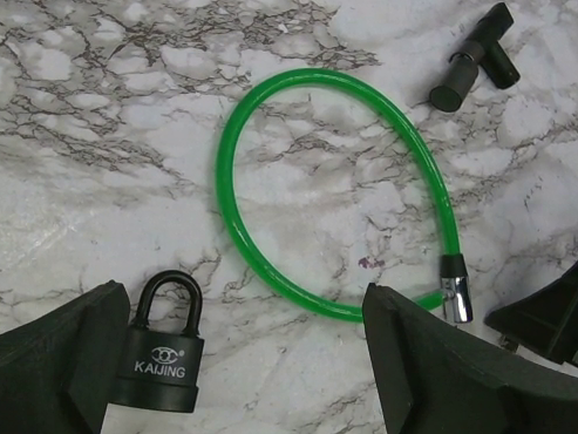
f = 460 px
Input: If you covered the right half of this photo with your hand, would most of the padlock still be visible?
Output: yes
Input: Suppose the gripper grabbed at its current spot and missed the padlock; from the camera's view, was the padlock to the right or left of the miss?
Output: left
